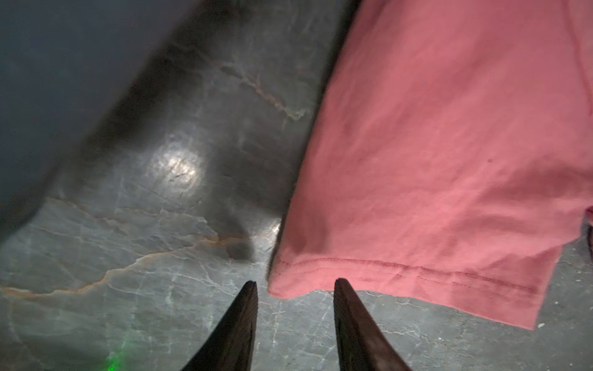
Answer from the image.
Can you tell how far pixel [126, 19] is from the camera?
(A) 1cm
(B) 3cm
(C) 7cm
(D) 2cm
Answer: C
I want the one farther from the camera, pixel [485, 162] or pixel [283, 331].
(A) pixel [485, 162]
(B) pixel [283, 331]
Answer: B
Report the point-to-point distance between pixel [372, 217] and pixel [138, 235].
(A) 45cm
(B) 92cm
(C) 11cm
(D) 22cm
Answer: C
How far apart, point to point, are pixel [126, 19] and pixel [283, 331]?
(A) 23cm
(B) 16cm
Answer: B
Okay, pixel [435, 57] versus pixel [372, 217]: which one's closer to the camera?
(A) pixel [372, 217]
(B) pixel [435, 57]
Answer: B
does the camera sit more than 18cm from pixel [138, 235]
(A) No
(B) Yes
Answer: A
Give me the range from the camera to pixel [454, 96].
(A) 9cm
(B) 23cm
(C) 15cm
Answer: A
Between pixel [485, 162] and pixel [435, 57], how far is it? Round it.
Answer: 6cm.
